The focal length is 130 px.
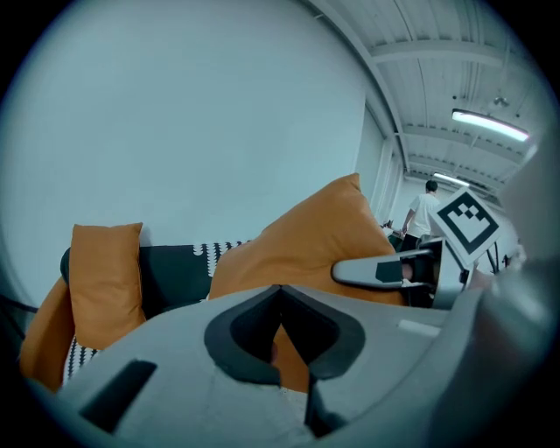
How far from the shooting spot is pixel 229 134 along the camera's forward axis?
0.537 m

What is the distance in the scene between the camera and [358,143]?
1243 mm

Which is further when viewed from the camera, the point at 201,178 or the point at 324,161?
the point at 324,161

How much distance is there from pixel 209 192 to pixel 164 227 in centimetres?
26.8

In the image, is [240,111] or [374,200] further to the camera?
[374,200]

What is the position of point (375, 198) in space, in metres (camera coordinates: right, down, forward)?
(2.030, -0.519, 2.462)

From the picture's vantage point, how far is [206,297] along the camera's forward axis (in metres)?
0.580

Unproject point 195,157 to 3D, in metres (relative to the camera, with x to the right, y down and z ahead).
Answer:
(-0.375, -0.287, 0.486)

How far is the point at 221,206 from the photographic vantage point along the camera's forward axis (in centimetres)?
63.4

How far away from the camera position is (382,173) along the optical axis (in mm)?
2336

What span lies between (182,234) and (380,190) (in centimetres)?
326.6

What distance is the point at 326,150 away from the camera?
0.969 m

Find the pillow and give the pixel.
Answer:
[306,235]

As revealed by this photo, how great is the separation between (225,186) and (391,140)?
11.428ft

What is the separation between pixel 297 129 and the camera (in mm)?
744

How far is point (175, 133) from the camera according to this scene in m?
0.397

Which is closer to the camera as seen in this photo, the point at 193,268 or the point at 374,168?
the point at 193,268

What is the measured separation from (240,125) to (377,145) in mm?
2715
